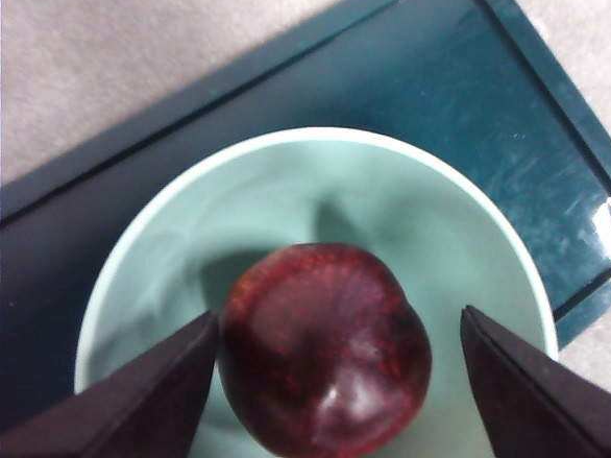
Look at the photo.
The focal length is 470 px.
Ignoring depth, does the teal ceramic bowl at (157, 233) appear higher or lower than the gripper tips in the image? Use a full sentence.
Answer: The teal ceramic bowl at (157, 233) is higher in the image.
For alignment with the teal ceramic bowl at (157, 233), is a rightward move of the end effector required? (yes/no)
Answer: no
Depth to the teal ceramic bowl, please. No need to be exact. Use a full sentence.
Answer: In this image, the depth of the teal ceramic bowl is roughly 0.12 meters.
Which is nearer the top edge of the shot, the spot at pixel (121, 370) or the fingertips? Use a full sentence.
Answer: The fingertips are nearer the top of the shot than the spot at pixel (121, 370).
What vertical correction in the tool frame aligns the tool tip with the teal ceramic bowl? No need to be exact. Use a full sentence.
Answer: Looking through the wrist camera, the vertical separation between the gripper's forward line and the teal ceramic bowl is 0.02 meters up.
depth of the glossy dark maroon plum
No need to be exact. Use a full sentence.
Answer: From where the picture was taken, the glossy dark maroon plum is about 0.11 meters away.
